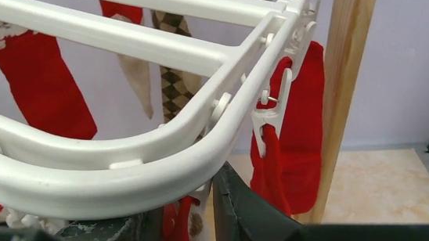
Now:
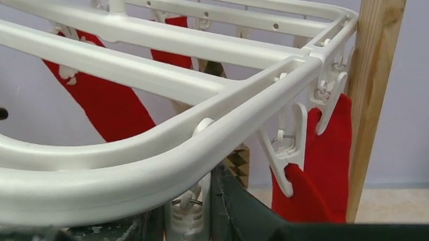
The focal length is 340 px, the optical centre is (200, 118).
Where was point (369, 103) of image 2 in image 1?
[347, 61]
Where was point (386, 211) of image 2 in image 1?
[360, 172]
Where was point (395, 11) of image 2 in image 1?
out of view
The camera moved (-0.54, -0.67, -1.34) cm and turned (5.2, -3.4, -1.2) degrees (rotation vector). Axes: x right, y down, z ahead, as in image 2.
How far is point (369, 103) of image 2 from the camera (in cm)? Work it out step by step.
In image 1: (347, 61)
Lens distortion: small
Corrected for the turn = (347, 61) rotated by (-5.2, 3.4, 1.2) degrees = (371, 95)
Shift in y = 95 - 103 = -8 px, too small to triangulate
Estimated depth ~ 29.8 cm
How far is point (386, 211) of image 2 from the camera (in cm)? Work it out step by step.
In image 1: (360, 172)
Lens distortion: small
Corrected for the turn = (360, 172) rotated by (-5.2, 3.4, 1.2) degrees = (387, 210)
Shift in x = 387 - 386 = 1 px, too small to triangulate
Estimated depth ~ 65.5 cm
